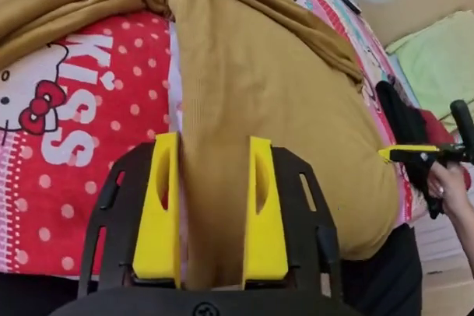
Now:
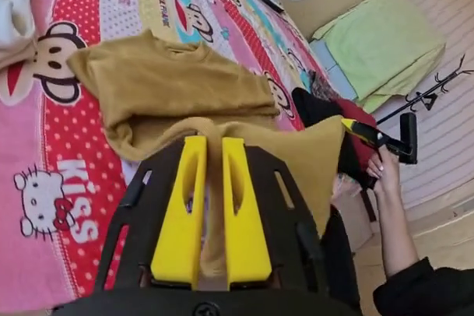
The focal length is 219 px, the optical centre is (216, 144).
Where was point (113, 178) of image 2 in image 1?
[150, 81]
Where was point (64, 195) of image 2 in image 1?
[57, 79]
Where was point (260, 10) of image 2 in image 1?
[339, 4]
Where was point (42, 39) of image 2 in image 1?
out of view
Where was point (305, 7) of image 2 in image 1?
[383, 14]
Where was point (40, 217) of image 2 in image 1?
[4, 101]
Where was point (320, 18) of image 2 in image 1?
[395, 30]
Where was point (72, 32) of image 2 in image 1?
out of view
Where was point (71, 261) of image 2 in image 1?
[21, 196]
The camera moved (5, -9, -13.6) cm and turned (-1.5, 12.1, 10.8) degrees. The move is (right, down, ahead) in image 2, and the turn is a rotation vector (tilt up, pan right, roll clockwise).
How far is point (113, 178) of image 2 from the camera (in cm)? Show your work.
Same point in image 1: (150, 81)
Lens distortion: too large to triangulate
Depth by eye ~ 28.6 cm
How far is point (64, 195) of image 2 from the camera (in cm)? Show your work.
Same point in image 1: (57, 79)
Lens distortion: too large to triangulate
Depth by eye ~ 23.6 cm
